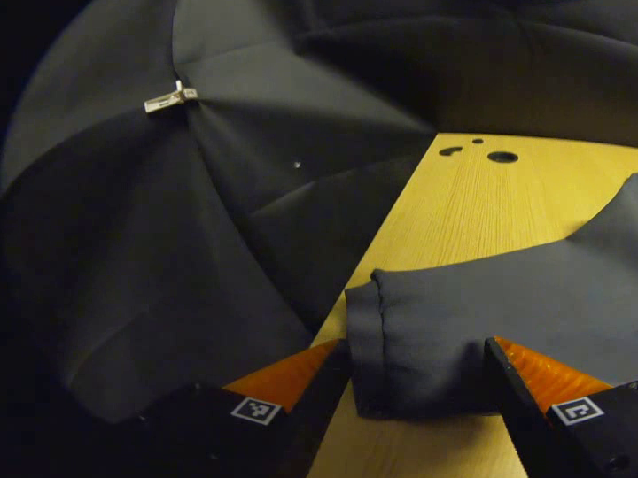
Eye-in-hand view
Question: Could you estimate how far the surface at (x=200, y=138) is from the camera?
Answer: It's roughly 17.4 in from the lens.

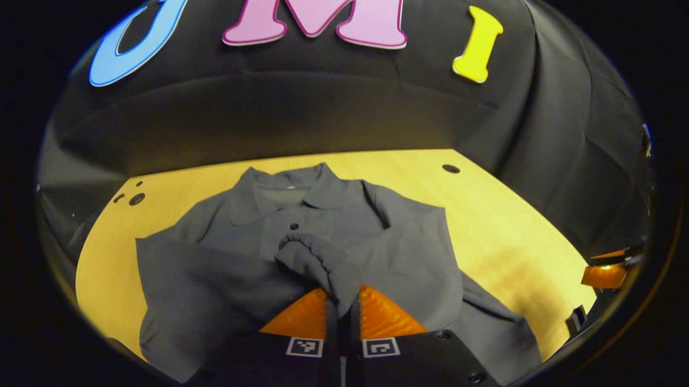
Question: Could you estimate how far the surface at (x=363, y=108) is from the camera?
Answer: It's roughly 17.5 in from the lens.

